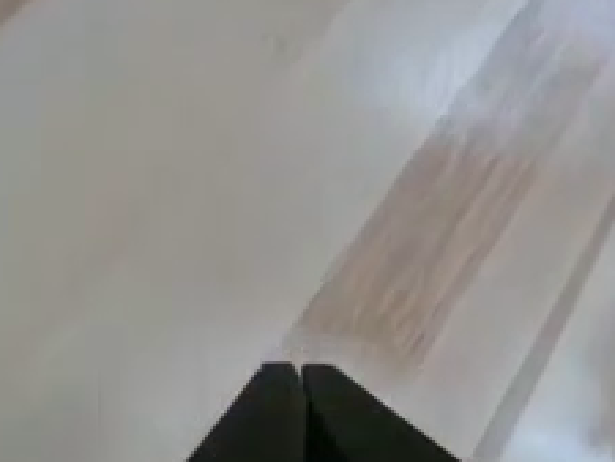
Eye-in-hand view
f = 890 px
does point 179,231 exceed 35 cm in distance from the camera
no
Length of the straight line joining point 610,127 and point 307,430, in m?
0.262 m
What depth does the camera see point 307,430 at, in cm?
8.6 cm
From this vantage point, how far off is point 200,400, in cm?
17.5 cm
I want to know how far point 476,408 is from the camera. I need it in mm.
265 mm
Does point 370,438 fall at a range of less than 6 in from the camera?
yes
